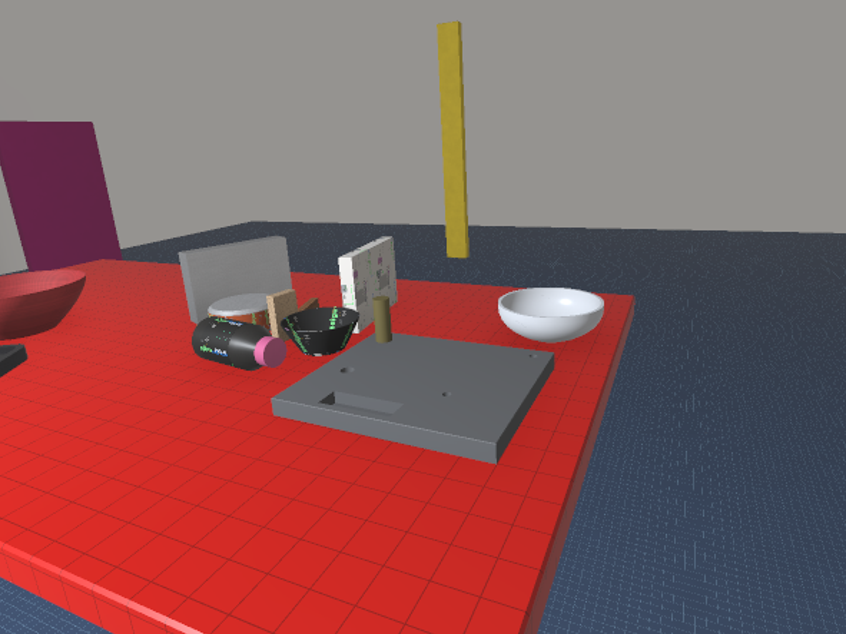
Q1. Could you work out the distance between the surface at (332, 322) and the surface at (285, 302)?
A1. about 5.9 cm

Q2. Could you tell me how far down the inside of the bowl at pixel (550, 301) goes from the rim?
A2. about 3.4 cm

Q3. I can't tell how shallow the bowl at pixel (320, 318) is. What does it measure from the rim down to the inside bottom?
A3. about 2.8 cm

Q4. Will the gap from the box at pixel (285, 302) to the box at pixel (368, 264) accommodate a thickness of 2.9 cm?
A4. yes

